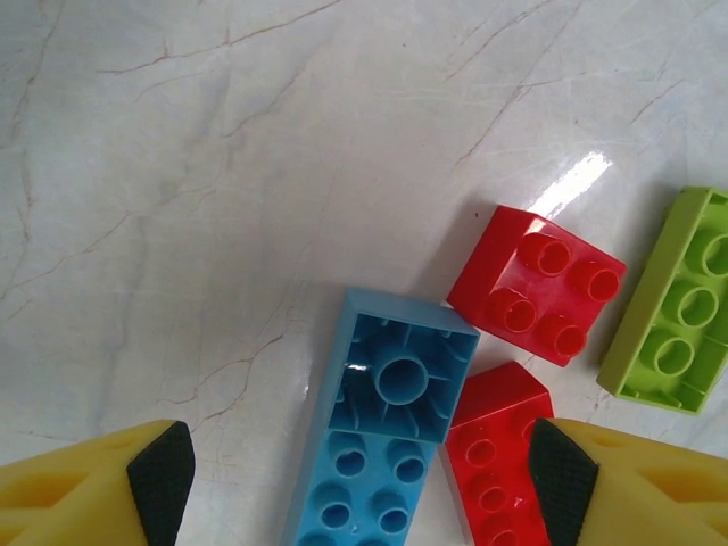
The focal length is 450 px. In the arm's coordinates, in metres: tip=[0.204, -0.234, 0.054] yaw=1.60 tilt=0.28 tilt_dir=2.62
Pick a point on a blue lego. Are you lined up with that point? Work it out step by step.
Blue lego: pixel (393, 393)
Spot straight below the gripper: (348, 398)
Error right in the picture ≈ 0.011 m
Error up in the picture ≈ 0.002 m
Picture right, in the arm's axes = (cos(yaw), sin(yaw)) = (cos(1.60), sin(1.60)) = (-0.029, 1.000)
Picture up, in the arm's axes = (-sin(yaw), cos(yaw)) = (-1.000, -0.029)
Move = error right · picture right + error up · picture up = 0.011 · (-0.029, 1.000) + 0.002 · (-1.000, -0.029) = (-0.002, 0.011) m
Goal = tip + move = (0.204, -0.234) + (-0.002, 0.011) = (0.202, -0.223) m
Distance to move = √((-0.002)² + 0.011²) = 0.011 m
Lined up (within 0.02 m)? 0.011 < 0.02, so yes
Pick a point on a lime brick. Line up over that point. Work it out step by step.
Lime brick: pixel (677, 308)
Spot straight below the gripper: (348, 398)
Error right in the picture ≈ 0.097 m
Error up in the picture ≈ 0.017 m
Picture right, in the arm's axes = (cos(yaw), sin(yaw)) = (cos(1.60), sin(1.60)) = (-0.029, 1.000)
Picture up, in the arm's axes = (-sin(yaw), cos(yaw)) = (-1.000, -0.029)
Move = error right · picture right + error up · picture up = 0.097 · (-0.029, 1.000) + 0.017 · (-1.000, -0.029) = (-0.020, 0.097) m
Goal = tip + move = (0.204, -0.234) + (-0.020, 0.097) = (0.184, -0.137) m
Distance to move = √((-0.020)² + 0.097²) = 0.099 m
Lined up already (within 0.02 m)? 0.099 ≥ 0.02, so no
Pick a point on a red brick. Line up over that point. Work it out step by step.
Red brick: pixel (491, 456)
Spot straight below the gripper: (348, 398)
Error right in the picture ≈ 0.037 m
Error up in the picture ≈ -0.019 m
Picture right, in the arm's axes = (cos(yaw), sin(yaw)) = (cos(1.60), sin(1.60)) = (-0.029, 1.000)
Picture up, in the arm's axes = (-sin(yaw), cos(yaw)) = (-1.000, -0.029)
Move = error right · picture right + error up · picture up = 0.037 · (-0.029, 1.000) + (-0.019) · (-1.000, -0.029) = (0.018, 0.038) m
Goal = tip + move = (0.204, -0.234) + (0.018, 0.038) = (0.222, -0.196) m
Distance to move = √(0.018² + 0.038²) = 0.042 m
Lined up already (within 0.02 m)? 0.042 ≥ 0.02, so no
